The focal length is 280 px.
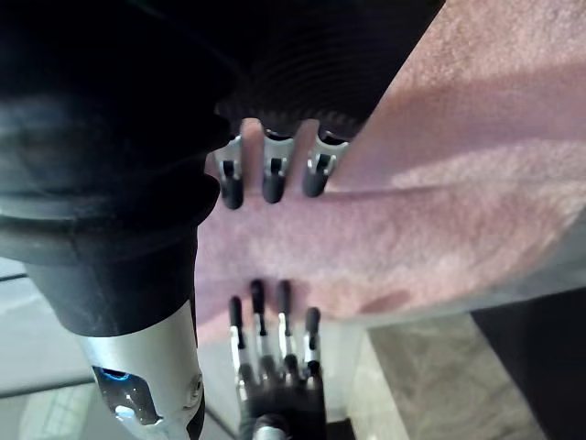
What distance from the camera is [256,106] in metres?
0.07

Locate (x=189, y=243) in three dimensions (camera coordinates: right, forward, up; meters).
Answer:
(-0.025, 0.070, -0.003)

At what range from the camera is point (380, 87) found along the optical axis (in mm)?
74

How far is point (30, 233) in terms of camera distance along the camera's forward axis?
0.161 feet

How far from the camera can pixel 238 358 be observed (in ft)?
0.92

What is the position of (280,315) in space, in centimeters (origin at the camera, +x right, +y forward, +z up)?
(-0.5, 30.2, -9.3)

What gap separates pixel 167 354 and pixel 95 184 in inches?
2.40

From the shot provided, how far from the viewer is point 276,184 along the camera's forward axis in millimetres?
187

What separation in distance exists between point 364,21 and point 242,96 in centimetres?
3.0

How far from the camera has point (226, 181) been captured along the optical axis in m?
0.17

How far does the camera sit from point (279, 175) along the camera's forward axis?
0.18 metres

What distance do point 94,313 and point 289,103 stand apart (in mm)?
72

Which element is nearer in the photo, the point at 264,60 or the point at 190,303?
the point at 264,60

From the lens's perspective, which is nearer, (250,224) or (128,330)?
(128,330)

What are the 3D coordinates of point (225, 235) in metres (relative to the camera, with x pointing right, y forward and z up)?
(-0.047, 0.216, -0.003)

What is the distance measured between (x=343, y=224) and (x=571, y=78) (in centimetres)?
17.6

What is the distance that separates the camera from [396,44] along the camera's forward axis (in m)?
0.06

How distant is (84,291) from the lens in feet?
0.20

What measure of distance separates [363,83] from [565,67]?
187mm

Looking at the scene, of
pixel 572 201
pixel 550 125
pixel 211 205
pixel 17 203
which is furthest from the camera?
pixel 572 201

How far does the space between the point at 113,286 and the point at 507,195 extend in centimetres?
30.5

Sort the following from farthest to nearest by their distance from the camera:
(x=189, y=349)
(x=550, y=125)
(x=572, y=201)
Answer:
(x=572, y=201)
(x=550, y=125)
(x=189, y=349)

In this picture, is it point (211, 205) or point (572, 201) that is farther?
point (572, 201)
